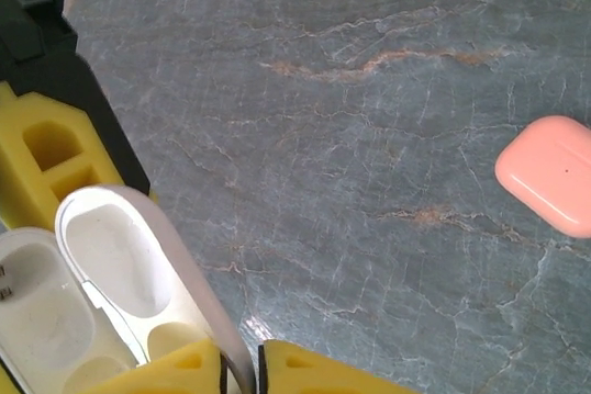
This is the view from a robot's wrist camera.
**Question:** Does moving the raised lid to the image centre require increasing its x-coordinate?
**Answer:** yes

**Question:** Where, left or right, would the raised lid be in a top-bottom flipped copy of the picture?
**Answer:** left

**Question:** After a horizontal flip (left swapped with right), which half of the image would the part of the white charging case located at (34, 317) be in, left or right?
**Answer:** right

